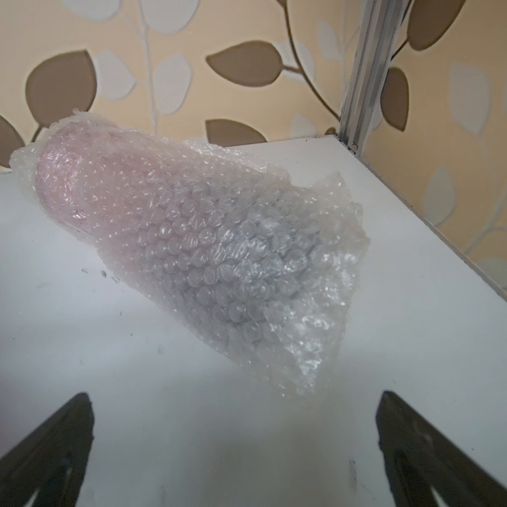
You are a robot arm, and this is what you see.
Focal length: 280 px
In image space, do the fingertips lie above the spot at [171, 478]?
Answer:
yes
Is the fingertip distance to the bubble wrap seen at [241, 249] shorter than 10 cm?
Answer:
yes
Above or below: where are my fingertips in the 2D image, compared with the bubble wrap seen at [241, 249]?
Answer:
below
